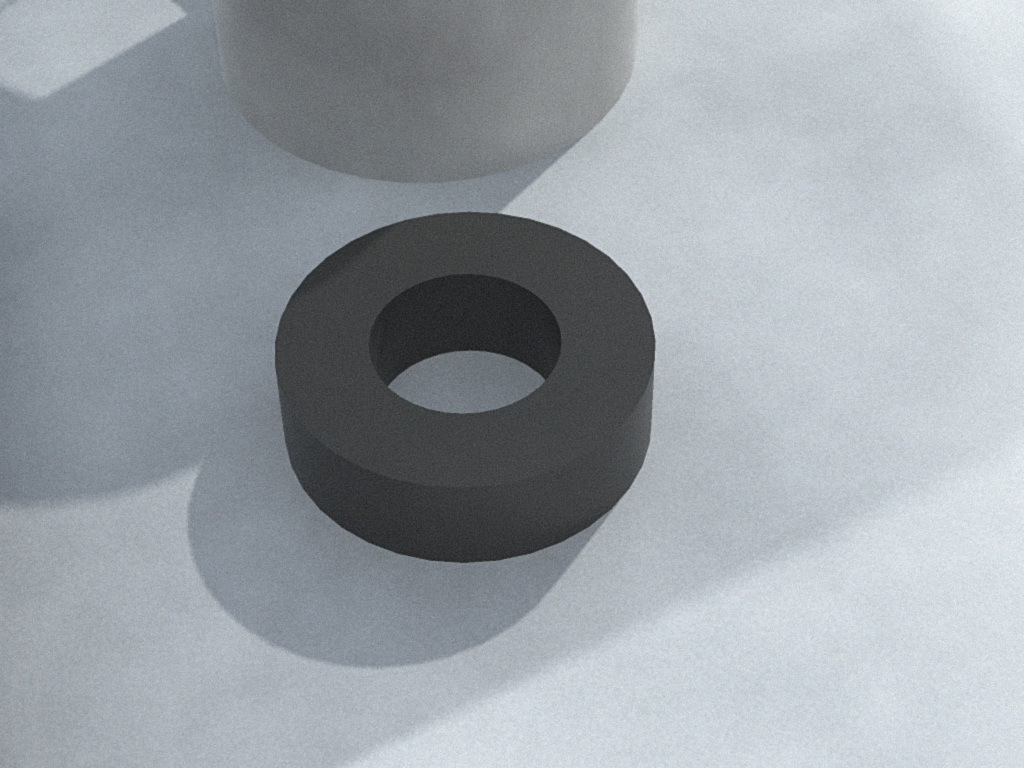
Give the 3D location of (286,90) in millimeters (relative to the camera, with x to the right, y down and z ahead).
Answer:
(-42, -55, 417)

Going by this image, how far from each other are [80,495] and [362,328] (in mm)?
55

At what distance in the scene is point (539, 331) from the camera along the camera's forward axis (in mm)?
381

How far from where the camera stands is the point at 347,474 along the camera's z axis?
35.4cm

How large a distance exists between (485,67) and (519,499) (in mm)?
93

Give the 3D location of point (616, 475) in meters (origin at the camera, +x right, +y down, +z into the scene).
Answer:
(0.017, 0.015, 0.363)

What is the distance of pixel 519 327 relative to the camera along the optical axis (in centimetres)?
38.5

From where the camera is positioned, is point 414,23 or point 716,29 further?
point 716,29

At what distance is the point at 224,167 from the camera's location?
42.7 centimetres

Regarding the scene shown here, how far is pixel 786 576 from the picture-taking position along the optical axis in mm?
358

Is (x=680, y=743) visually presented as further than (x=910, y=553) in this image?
No

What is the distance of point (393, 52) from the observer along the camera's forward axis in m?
0.40

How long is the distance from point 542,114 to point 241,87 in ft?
0.20

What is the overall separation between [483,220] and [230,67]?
7.4cm

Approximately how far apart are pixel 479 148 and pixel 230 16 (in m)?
0.05

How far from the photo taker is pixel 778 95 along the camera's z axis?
43.9 centimetres

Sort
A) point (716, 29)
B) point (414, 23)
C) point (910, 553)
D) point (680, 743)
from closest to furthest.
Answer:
1. point (680, 743)
2. point (910, 553)
3. point (414, 23)
4. point (716, 29)

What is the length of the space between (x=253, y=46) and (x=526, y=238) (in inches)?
2.79

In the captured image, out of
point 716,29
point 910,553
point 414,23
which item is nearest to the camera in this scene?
point 910,553

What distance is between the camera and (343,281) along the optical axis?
37.8cm

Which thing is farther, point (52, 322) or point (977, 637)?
point (52, 322)

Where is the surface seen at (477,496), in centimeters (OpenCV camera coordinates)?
(-0.5, 1.8, 34.9)

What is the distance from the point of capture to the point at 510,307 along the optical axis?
383mm
